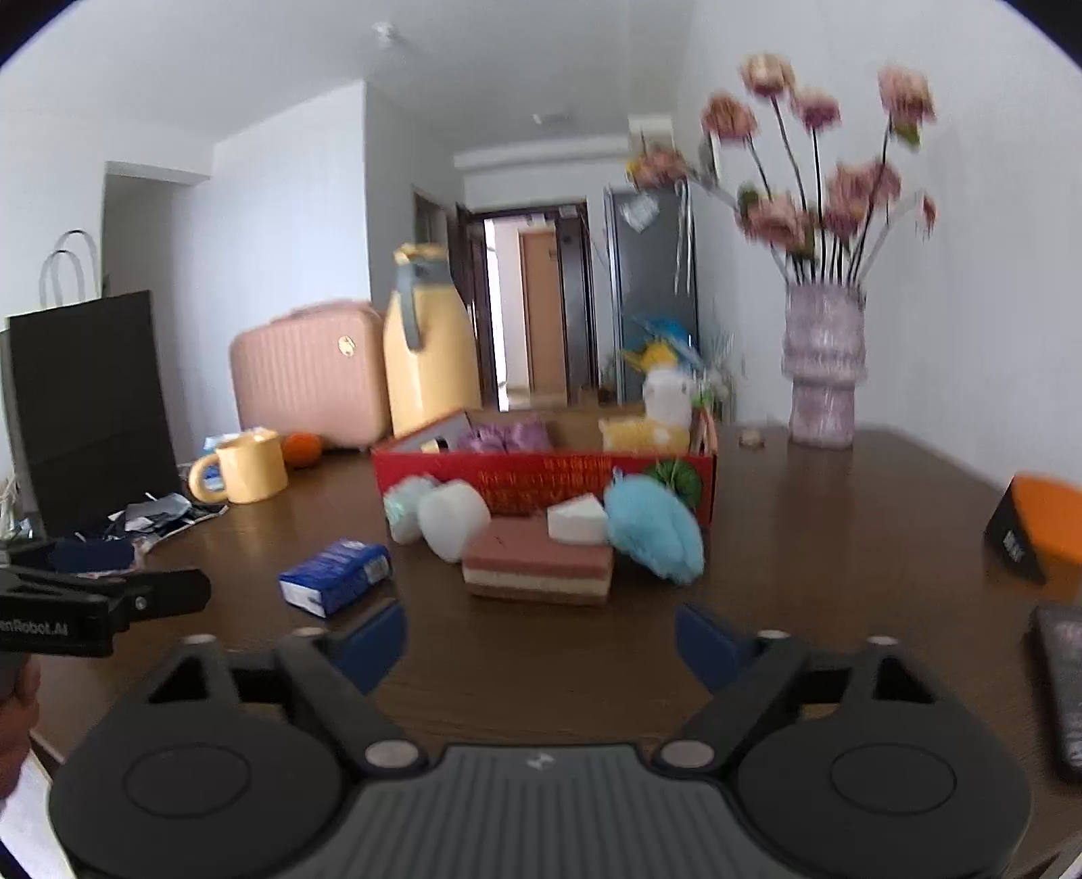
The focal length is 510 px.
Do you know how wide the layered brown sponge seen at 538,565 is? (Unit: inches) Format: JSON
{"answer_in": 4.0}
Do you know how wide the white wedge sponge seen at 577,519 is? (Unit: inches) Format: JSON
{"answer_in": 1.7}
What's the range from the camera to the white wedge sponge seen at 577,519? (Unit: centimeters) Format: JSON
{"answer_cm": 34.5}
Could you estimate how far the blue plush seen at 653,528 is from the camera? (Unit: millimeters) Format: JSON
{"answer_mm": 329}
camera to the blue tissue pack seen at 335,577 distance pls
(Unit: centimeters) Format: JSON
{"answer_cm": 33.3}
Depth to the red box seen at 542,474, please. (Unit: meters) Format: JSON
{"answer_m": 0.444}
